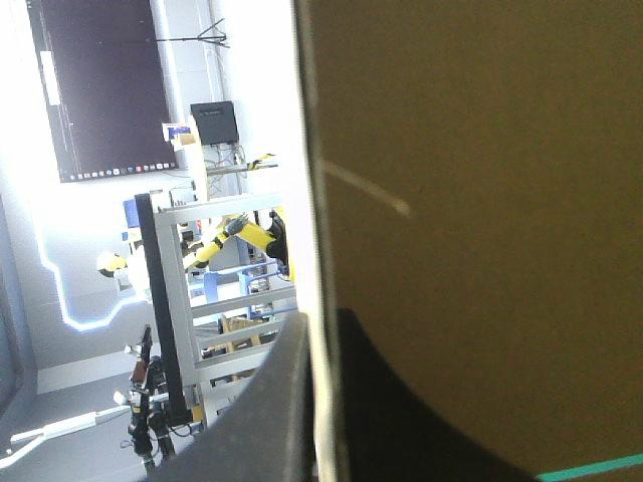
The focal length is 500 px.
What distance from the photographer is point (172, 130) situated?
435.3 cm

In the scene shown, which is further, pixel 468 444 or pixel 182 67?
pixel 182 67

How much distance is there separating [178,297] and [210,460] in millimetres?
1579

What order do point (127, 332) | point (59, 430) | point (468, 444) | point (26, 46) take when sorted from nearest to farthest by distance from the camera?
point (468, 444) → point (59, 430) → point (26, 46) → point (127, 332)

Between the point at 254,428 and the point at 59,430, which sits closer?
the point at 254,428

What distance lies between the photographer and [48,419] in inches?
169.36

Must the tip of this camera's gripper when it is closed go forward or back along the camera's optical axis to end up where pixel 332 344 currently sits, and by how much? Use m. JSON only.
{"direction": "back", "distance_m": 0.020}

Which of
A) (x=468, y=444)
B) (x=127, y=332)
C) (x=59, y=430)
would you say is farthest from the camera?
(x=127, y=332)

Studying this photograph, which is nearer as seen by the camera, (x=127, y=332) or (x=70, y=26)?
(x=70, y=26)

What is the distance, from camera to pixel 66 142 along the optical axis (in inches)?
174.98

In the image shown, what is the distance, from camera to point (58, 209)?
4.582 meters

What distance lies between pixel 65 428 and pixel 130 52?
3697 millimetres

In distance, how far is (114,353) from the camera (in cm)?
499.6

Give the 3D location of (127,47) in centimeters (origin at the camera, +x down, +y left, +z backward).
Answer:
(-151.6, 171.0, -450.2)

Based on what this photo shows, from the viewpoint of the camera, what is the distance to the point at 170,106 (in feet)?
15.764

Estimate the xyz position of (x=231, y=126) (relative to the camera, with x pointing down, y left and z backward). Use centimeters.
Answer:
(-89.5, 85.2, -493.2)

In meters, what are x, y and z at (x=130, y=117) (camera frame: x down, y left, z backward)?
(-0.906, 1.727, -4.609)

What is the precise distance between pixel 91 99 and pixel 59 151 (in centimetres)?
53.5

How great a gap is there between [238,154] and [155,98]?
0.924 m

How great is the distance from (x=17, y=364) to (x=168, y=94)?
281.1cm

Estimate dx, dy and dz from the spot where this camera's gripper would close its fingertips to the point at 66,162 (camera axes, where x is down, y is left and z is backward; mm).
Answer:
(-513, 2236, -4350)

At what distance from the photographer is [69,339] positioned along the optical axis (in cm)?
483.8

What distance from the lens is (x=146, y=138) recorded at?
15.405 feet

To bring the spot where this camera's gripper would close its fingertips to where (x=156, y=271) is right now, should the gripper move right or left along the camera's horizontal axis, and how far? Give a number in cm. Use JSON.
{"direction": "left", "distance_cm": 49.4}

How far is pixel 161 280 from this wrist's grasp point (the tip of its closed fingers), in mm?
1504

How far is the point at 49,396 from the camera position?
15.020ft

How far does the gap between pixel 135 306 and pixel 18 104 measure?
213.8 centimetres
